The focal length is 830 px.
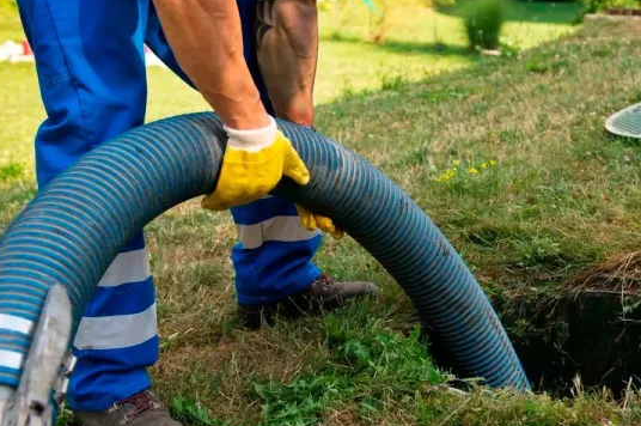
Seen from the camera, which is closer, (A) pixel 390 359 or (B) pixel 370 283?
(A) pixel 390 359

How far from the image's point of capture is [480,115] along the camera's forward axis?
564cm

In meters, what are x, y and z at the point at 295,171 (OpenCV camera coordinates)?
(-0.06, -0.10, 1.98)

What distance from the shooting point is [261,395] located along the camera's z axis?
6.86ft

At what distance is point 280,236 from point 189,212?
166 cm

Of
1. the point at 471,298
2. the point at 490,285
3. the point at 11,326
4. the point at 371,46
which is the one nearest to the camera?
the point at 11,326

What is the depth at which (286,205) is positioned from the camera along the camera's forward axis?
8.39 feet

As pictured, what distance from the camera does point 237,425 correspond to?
6.66ft

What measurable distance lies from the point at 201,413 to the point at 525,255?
1347 millimetres

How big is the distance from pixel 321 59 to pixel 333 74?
148cm

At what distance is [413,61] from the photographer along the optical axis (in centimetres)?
1396

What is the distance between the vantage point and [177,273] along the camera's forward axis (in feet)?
10.1

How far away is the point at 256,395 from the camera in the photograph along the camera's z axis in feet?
7.03

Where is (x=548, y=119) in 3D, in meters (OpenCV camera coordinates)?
(1.33, -0.55, 4.88)

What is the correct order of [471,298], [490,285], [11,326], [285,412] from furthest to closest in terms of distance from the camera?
[490,285], [471,298], [285,412], [11,326]

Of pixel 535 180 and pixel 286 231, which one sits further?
pixel 535 180

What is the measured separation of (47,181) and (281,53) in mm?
735

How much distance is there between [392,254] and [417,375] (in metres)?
0.36

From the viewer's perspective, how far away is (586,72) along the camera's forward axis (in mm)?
6545

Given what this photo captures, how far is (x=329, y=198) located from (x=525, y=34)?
44.7 feet

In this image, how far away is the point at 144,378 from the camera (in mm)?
2072

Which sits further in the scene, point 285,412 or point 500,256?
point 500,256

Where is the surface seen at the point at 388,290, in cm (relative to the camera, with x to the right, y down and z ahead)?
(22, 25, 270)
